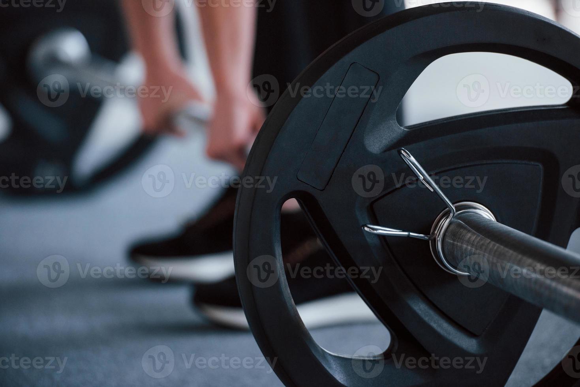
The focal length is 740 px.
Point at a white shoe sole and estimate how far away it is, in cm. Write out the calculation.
Position in the image: (305, 310)
Edge pixels: (205, 315), (372, 311)
Apparent size = √((372 - 205)² + (315 - 311)²) = 167 px
Real size ≈ 23.5 cm
Distance = focal length · real size / apparent size = 740 · 23.5 / 167 = 104.1 cm
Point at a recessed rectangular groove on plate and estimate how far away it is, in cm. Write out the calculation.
Position in the image: (338, 126)
Edge pixels: (309, 184), (366, 68)
Apparent size = √((366 - 309)² + (184 - 68)²) = 129 px
Real size ≈ 12.2 cm
Distance = focal length · real size / apparent size = 740 · 12.2 / 129 = 70.0 cm
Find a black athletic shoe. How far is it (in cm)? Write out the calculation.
Position in the image: (207, 245)
Edge pixels: (134, 261), (305, 217)
Apparent size = √((305 - 134)² + (261 - 217)²) = 177 px
Real size ≈ 29.6 cm
Distance = focal length · real size / apparent size = 740 · 29.6 / 177 = 123.8 cm
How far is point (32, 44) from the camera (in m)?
1.636
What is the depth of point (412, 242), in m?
0.739
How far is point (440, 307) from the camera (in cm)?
74.7
